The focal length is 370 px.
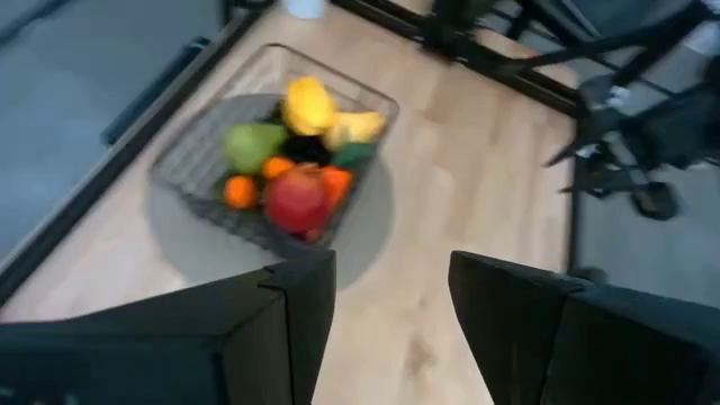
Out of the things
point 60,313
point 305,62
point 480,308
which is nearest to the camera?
point 480,308

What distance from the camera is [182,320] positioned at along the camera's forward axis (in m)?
0.044

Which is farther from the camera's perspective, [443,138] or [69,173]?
[443,138]

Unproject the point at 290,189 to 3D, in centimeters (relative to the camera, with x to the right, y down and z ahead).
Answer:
(-8.9, -1.8, 44.8)

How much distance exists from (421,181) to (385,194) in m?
0.084

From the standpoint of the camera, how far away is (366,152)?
573 millimetres

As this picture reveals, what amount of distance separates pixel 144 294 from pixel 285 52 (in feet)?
1.730

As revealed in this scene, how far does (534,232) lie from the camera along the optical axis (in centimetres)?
70.7

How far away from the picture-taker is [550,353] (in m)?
0.064

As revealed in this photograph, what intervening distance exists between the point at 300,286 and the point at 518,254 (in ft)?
2.213

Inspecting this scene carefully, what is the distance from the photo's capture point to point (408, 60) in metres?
0.864

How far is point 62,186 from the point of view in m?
0.560

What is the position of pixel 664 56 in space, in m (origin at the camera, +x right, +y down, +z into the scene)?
(0.550, -0.269, 0.656)

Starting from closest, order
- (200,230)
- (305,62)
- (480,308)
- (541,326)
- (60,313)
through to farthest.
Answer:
(541,326) → (480,308) → (60,313) → (200,230) → (305,62)

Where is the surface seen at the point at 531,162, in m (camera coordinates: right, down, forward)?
(0.374, -0.092, 0.804)

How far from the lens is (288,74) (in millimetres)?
741

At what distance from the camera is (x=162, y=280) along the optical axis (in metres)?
0.480

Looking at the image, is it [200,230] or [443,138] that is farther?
[443,138]

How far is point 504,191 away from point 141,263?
64.7cm

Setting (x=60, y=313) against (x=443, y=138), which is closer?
(x=60, y=313)

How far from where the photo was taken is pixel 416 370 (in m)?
0.512

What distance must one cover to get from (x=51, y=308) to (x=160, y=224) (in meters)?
0.154

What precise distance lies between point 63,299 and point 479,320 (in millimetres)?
533
